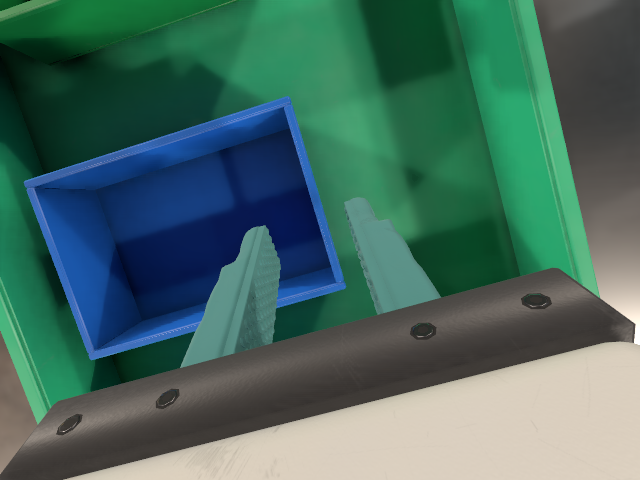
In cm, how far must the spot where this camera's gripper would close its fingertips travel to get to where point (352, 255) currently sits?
9.3

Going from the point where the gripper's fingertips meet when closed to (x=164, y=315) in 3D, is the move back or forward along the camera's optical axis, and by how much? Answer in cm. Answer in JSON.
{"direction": "forward", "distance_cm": 8.9}

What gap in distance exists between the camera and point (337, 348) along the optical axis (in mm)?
70

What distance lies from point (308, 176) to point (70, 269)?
0.157m

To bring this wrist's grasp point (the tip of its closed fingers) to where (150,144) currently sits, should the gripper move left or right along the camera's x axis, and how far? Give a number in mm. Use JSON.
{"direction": "left", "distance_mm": 92}

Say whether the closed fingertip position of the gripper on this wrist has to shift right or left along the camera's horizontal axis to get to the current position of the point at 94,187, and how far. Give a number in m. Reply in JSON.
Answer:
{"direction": "left", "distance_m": 0.157}

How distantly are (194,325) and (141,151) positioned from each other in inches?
4.17

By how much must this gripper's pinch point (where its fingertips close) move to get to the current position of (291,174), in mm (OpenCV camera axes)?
(-16, -44, 78)

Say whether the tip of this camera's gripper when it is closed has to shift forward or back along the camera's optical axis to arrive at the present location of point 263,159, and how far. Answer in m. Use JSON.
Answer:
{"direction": "forward", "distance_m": 0.078}

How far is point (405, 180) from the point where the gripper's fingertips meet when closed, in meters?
0.111

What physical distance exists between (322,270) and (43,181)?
7.09 inches

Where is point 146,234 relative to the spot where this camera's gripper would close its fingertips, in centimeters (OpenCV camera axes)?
(-12.5, -0.1, 8.7)

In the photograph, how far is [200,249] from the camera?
0.894ft

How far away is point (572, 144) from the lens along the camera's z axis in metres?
0.260

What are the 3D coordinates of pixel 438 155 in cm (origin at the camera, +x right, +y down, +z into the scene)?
(8.5, -6.1, 26.2)

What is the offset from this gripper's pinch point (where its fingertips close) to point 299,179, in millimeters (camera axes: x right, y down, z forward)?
(-10, -41, 78)

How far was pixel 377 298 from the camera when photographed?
104 millimetres

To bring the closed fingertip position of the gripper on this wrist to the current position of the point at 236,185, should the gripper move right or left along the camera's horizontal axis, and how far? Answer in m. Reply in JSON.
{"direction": "left", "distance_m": 0.056}

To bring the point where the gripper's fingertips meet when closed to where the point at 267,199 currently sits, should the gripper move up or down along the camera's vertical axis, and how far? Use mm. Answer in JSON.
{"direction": "up", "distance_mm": 27}

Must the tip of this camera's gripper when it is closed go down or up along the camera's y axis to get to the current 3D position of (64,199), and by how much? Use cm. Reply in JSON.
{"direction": "up", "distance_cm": 2.3}
